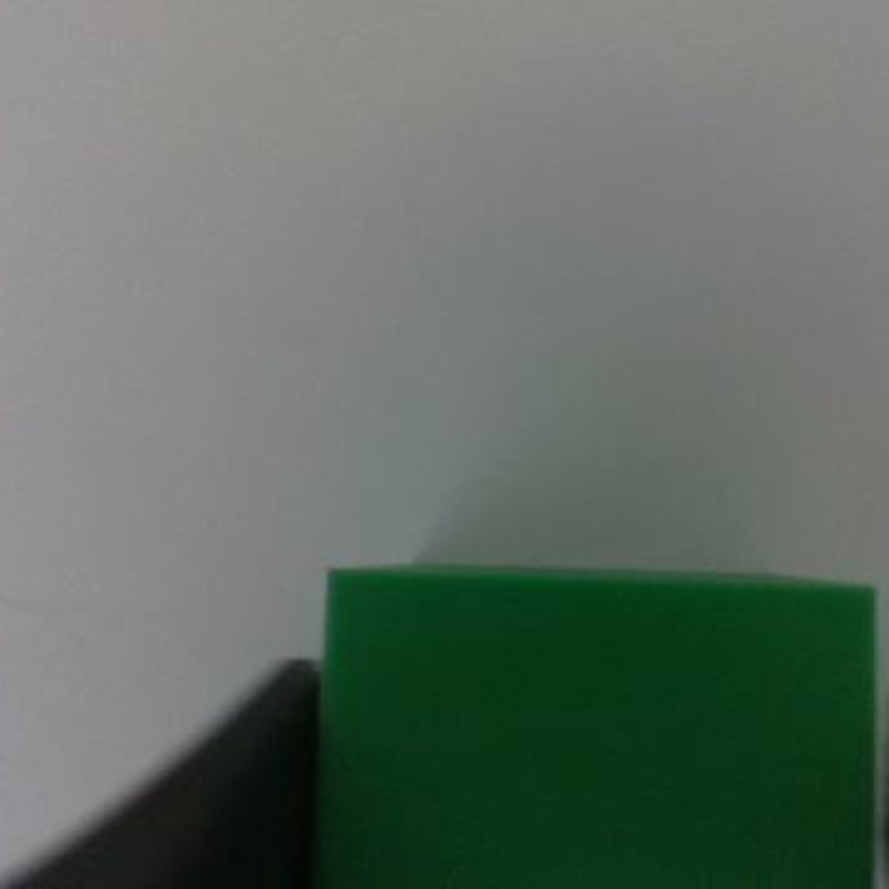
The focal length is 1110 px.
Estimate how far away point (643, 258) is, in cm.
15.6
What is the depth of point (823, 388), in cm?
15.3
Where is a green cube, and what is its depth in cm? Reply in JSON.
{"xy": [598, 729], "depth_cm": 10.2}
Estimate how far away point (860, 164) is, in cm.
15.7
